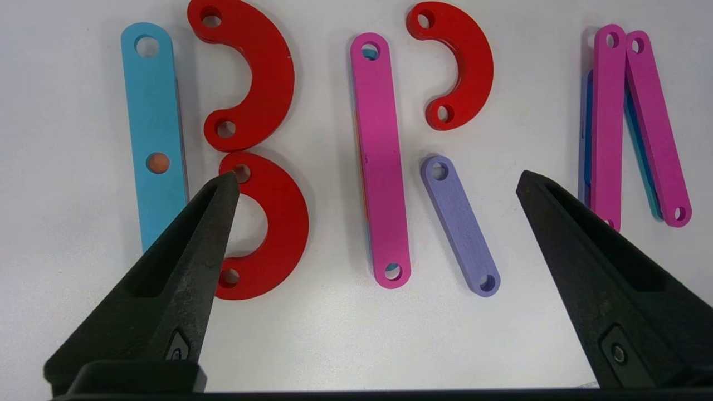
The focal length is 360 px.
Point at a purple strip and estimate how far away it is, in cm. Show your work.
Position in the image: (459, 223)
Opposite edges: (431, 156), (490, 296)
Apparent span = √((490 − 431)² + (296 − 156)²) = 152 px
True span ≈ 8.8 cm
Distance from the camera = focal length × true span ÷ apparent span = 360 × 8.8 ÷ 152 = 20.8 cm
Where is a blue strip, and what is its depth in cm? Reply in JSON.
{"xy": [152, 133], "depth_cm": 15.7}
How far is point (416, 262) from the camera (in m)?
0.20
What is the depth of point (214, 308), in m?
0.18
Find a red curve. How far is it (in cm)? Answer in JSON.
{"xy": [468, 62], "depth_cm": 19.7}
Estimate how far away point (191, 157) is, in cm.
17.3
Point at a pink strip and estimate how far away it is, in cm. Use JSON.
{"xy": [381, 162], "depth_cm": 18.8}
